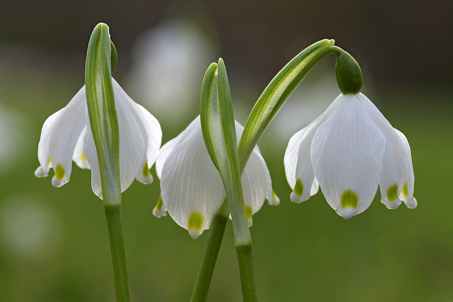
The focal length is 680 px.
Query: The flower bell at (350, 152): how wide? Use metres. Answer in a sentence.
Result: Side to side, the width of the flower bell at (350, 152) is about 0.022m.
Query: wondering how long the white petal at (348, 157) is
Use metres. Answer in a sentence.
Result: The actual length of the white petal at (348, 157) is close to 0.022m.
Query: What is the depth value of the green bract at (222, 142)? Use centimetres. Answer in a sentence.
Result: From the lens, the green bract at (222, 142) is about 11.8cm away.
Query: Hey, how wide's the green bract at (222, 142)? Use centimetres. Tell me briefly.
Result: The green bract at (222, 142) measures 0.5cm across.
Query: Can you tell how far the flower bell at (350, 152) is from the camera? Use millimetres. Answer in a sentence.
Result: Measured from the camera, the flower bell at (350, 152) is 120mm away.
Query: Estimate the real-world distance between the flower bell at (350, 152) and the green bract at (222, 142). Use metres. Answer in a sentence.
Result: A straight line from the flower bell at (350, 152) to the green bract at (222, 142) would be 0.023m long.
